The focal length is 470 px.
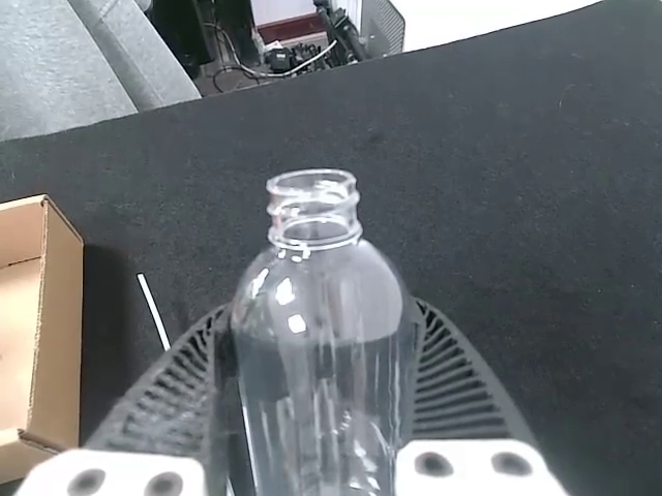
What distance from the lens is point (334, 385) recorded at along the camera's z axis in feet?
0.370

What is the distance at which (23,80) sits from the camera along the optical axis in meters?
0.556

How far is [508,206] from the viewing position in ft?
0.988

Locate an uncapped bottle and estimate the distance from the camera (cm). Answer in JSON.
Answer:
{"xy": [316, 342], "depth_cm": 11.0}

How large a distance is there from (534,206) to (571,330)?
3.31 inches

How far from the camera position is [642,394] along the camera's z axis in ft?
0.756

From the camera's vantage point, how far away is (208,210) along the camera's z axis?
1.093ft

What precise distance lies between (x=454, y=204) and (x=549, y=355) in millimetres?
109

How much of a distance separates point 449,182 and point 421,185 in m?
0.019

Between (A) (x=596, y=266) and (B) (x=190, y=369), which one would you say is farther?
(A) (x=596, y=266)

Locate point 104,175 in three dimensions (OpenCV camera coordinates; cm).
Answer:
(-17.1, -5.3, 36.8)

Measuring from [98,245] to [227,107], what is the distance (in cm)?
15.2

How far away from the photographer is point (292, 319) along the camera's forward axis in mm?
111

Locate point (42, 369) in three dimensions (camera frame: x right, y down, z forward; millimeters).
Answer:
(-137, 61, 230)

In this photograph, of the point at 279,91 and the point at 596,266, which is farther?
the point at 279,91

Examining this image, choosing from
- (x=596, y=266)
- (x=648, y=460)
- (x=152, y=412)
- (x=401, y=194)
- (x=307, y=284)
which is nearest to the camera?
(x=152, y=412)

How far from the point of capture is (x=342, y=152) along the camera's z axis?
1.136 ft

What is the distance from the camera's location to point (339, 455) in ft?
0.386
